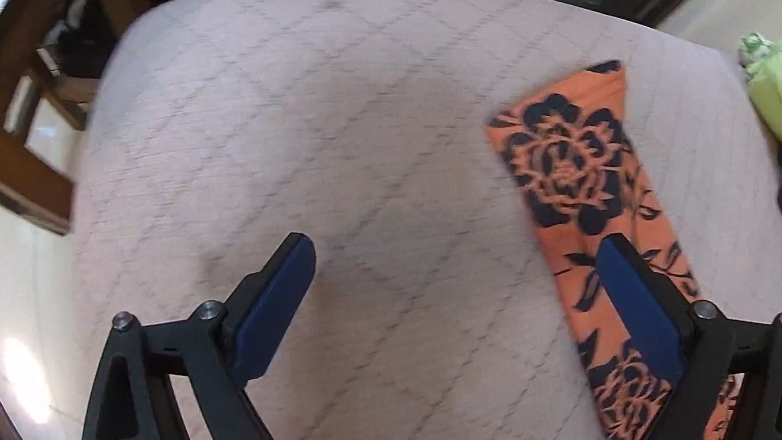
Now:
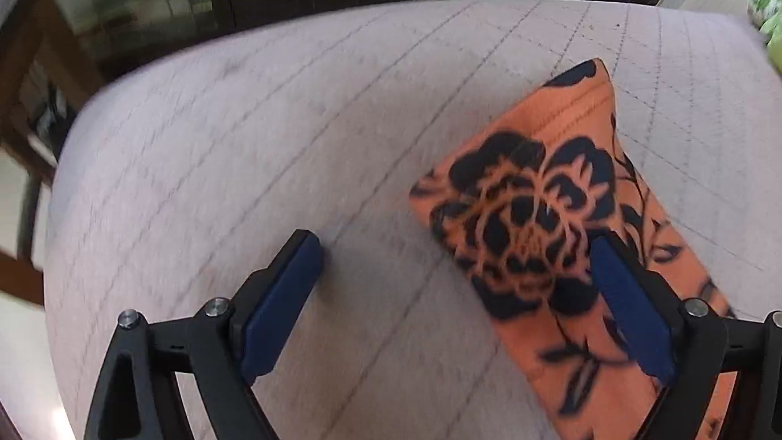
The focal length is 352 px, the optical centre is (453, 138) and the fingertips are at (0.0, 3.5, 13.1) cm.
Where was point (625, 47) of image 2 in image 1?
[634, 58]
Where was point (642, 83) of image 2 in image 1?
[643, 89]
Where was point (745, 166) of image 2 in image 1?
[715, 173]
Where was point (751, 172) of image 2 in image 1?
[719, 180]
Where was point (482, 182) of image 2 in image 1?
[540, 124]
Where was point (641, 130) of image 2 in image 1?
[639, 123]
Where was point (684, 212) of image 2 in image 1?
[665, 191]
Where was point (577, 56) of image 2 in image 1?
[599, 57]
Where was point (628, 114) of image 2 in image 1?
[631, 109]
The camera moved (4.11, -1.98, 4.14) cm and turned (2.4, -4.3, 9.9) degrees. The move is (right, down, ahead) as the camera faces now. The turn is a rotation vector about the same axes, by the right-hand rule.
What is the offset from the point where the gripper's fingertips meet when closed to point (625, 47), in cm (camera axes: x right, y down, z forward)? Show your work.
Same point in image 1: (634, 58)
Lens distortion: too large to triangulate
Depth by eye ≈ 19.2 cm
Right of the camera ≈ 10.5 cm
Down from the camera ≈ -5.6 cm
Offset = (right, down, depth) − fingertips = (10.5, -5.6, 19.2) − (0.0, 3.5, 13.1) = (10.5, -9.1, 6.1) cm
Between the fingers? no
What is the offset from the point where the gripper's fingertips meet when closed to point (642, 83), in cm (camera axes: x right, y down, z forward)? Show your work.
Same point in image 1: (643, 89)
Lens distortion: too large to triangulate
Depth by eye ≈ 17.9 cm
Right of the camera ≈ 10.8 cm
Down from the camera ≈ -3.1 cm
Offset = (right, down, depth) − fingertips = (10.8, -3.1, 17.9) − (0.0, 3.5, 13.1) = (10.8, -6.6, 4.8) cm
Between the fingers? no
